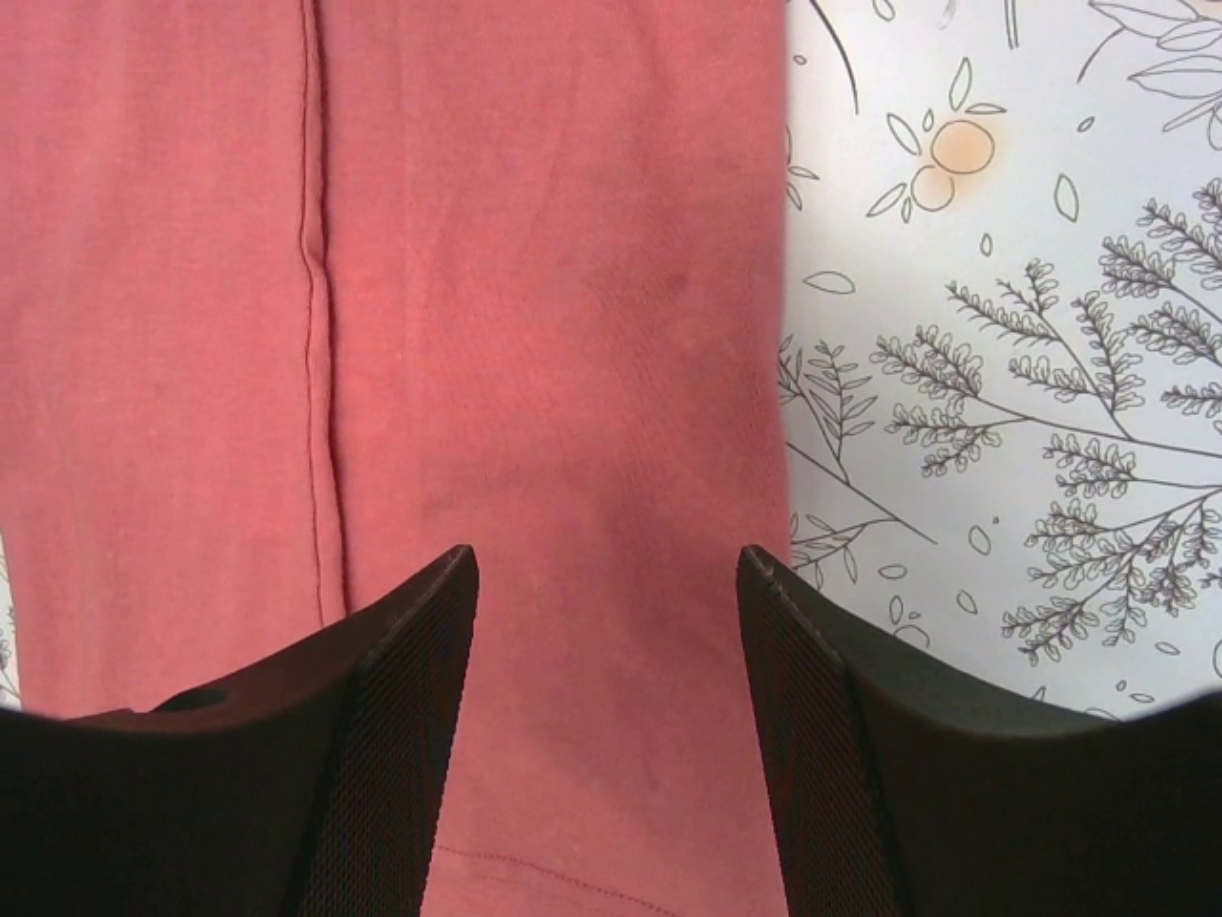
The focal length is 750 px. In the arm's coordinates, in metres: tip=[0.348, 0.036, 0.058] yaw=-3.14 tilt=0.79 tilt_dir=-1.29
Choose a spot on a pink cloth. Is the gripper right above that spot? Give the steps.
Pink cloth: pixel (548, 291)
Where the gripper would land: (654, 520)
Gap right in the picture ≈ -0.028 m
Gap up in the picture ≈ 0.058 m
Picture right, in the arm's axes = (cos(yaw), sin(yaw)) = (cos(-3.14), sin(-3.14)) = (-1.000, -0.002)
Picture up, in the arm's axes = (-sin(yaw), cos(yaw)) = (0.002, -1.000)
Move = gap right × picture right + gap up × picture up = -0.028 × (-1.000, -0.002) + 0.058 × (0.002, -1.000) = (0.028, -0.058) m
New position = tip + move = (0.348, 0.036) + (0.028, -0.058) = (0.376, -0.022) m
Length of the move = √(0.028² + (-0.058)²) = 0.064 m
Lined up (within 0.02 m)? 0.064 ≥ 0.02, so no
